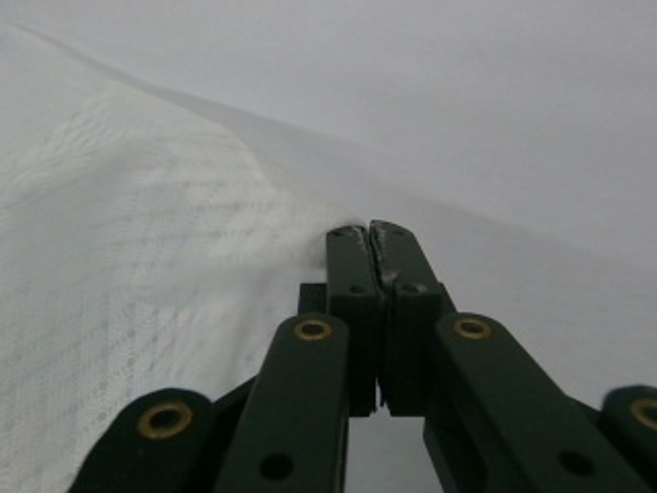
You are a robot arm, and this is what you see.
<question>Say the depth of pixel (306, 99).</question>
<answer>Its depth is about 18.6 cm.</answer>
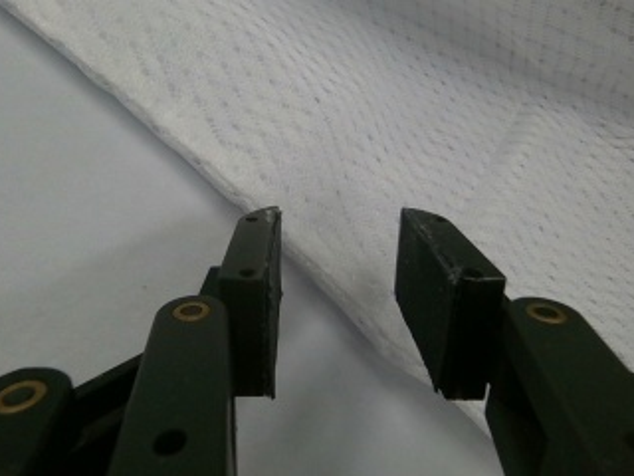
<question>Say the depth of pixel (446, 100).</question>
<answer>Its depth is about 16.3 cm.</answer>
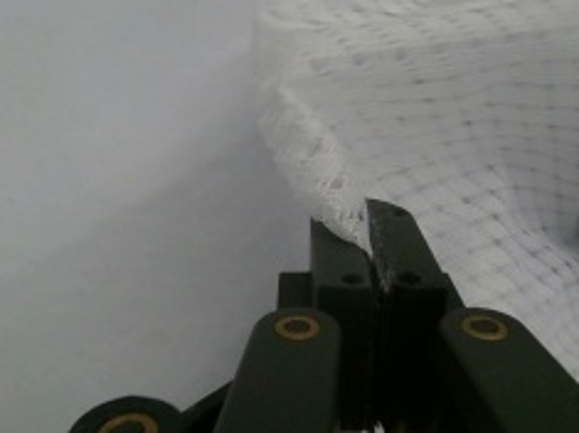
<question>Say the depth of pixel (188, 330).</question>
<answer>Its depth is about 11.0 cm.</answer>
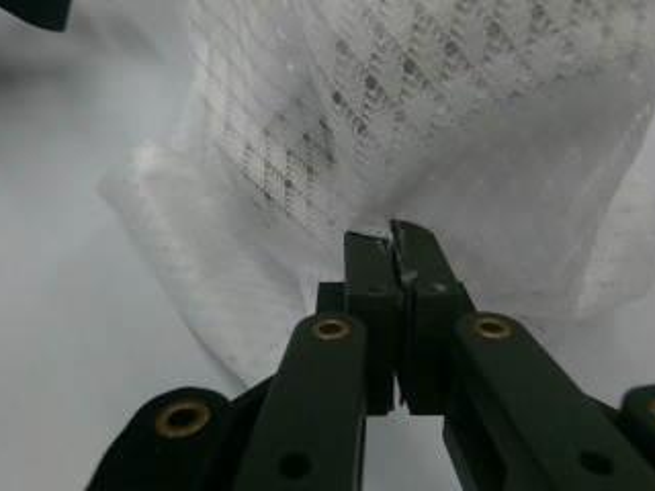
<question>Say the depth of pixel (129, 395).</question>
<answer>Its depth is about 17.6 cm.</answer>
